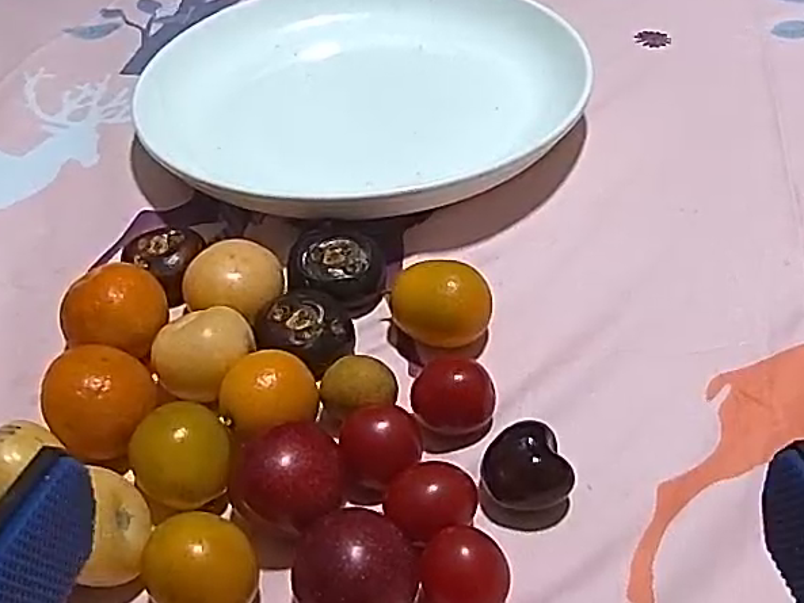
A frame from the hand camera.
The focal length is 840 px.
Operator: Tell me the distance from the camera to the dark fruit at pixel (355, 569). Reply in plain English.
Robot: Maybe 22.7 cm.
Operator: Can you tell me whether the white plate or the dark cherry at pixel (521, 470) is closer to the camera? Reply in plain English.
Robot: The dark cherry is closer.
Operator: Before I do anything, I need to know how wide the dark cherry at pixel (521, 470) is. Reply in plain English.
Robot: I'd put it at 2.7 cm.
